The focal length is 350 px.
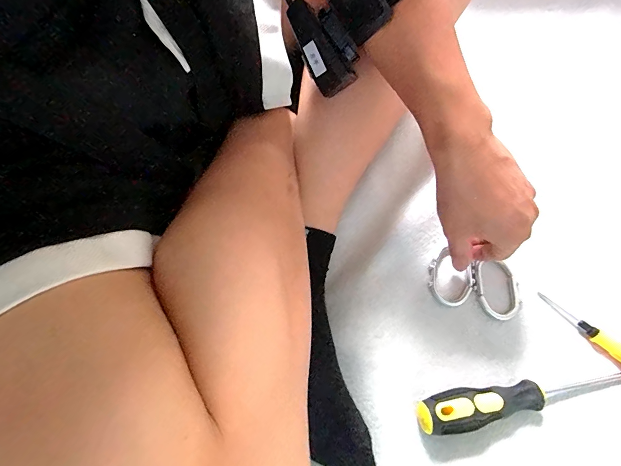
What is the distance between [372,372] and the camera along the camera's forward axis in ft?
1.001

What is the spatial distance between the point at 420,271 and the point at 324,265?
9.8 centimetres

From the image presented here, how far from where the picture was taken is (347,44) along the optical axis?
0.263 metres

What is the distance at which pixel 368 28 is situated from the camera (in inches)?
9.64

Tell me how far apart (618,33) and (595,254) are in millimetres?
412

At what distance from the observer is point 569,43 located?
0.546 meters

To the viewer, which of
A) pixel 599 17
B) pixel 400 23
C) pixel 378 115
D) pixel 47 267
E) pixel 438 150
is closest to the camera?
pixel 47 267

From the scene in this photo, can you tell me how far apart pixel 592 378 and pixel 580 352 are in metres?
0.023

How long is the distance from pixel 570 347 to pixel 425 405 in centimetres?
16.4

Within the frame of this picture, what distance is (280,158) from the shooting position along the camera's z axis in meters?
0.316

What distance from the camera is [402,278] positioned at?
0.345m

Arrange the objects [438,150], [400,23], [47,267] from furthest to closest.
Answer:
[438,150] → [400,23] → [47,267]

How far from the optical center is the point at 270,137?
0.321 m

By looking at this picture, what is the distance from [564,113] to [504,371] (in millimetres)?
583

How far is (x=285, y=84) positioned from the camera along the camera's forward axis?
0.309 m

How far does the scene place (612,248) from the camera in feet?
2.284

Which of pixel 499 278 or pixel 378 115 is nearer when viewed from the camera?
pixel 378 115

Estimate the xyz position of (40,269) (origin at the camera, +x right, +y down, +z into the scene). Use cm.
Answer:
(-13.1, 1.8, 17.4)

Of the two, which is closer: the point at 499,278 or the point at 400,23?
the point at 400,23

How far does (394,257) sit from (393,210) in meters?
0.050

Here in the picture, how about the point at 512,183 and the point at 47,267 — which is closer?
the point at 47,267

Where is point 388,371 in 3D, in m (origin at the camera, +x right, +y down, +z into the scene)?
(0.069, 0.122, 0.309)

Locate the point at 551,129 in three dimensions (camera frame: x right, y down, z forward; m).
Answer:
(0.482, -0.207, 0.695)
